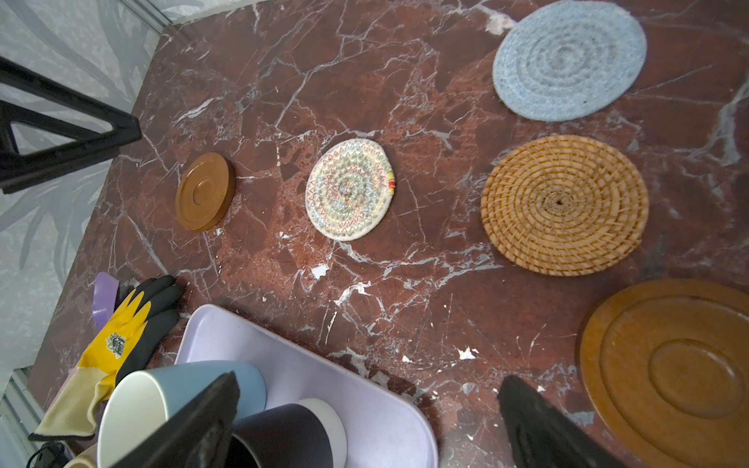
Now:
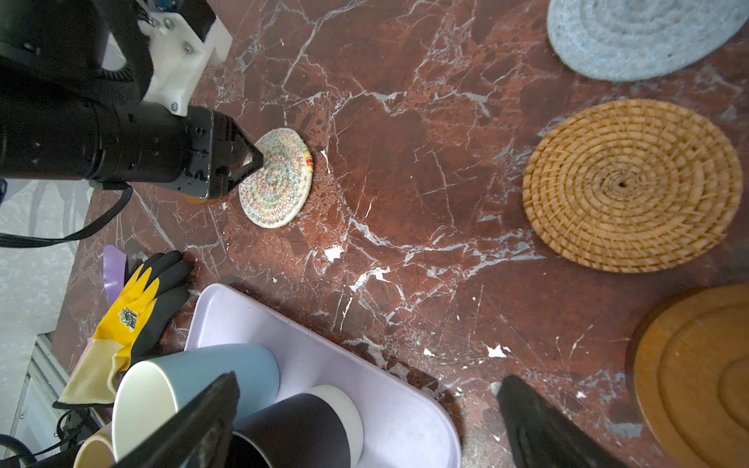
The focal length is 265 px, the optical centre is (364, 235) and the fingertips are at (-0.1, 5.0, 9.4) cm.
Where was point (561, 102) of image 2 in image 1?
[508, 138]
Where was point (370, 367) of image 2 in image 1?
[353, 376]
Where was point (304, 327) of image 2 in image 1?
[291, 342]
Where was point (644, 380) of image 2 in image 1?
[589, 369]
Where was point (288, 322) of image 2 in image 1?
[276, 337]
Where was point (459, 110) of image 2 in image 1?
[427, 144]
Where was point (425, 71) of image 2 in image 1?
[397, 113]
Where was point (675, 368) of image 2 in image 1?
[613, 356]
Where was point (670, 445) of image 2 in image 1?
[616, 428]
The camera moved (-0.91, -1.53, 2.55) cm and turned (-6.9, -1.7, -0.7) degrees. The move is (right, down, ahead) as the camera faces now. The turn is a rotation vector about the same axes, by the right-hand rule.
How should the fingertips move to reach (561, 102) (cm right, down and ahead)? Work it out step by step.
Match in image 1: (508, 138)
Lens distortion: small
Without the rotation = (508, 138) rotated by (6.9, 1.7, 0.7) degrees = (528, 100)
Parallax in x = 528 - 561 = -33 px
Pixels from centre = 528 - 364 = 164 px
Depth = (focal length * move right - pixels from centre * move ahead) / parallax = (265 * (-0.91) - 164 * 2.55) / (-33) = (-241.15 - 418.2) / (-33) = -659.35 / (-33) = 20.0 cm
Right of the camera: about 14.9 cm
Down from the camera: about -9.4 cm
From the fingertips = (right, down, depth) - fingertips = (14.9, -9.4, 20.0) - (-0.1, 5.0, 9.4) = (15.0, -14.4, 10.6) cm
If I closed now, would that point be between the fingertips? no
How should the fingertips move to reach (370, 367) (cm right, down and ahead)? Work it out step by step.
Match in image 1: (353, 376)
Lens distortion: small
Without the rotation = (353, 376) rotated by (6.9, 1.7, 0.7) degrees = (360, 337)
Parallax in y = 337 - 367 = -30 px
Pixels from centre = 337 - 235 = 102 px
Depth = (focal length * move down - pixels from centre * move ahead) / parallax = (265 * (-1.53) - 102 * 2.55) / (-30) = (-405.45 - 260.1) / (-30) = -665.55 / (-30) = 22.2 cm
Right of the camera: about 0.5 cm
Down from the camera: about 10.4 cm
From the fingertips = (right, down, depth) - fingertips = (0.5, 10.4, 22.2) - (-0.1, 5.0, 9.4) = (0.6, 5.4, 12.8) cm
If I closed now, would that point be between the fingertips? no
